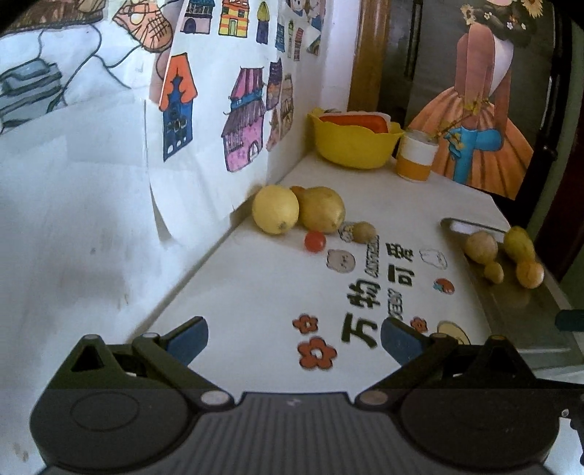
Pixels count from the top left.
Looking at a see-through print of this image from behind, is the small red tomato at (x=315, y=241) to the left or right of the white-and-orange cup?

Right

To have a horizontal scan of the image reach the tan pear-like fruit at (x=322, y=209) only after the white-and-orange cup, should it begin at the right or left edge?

Right

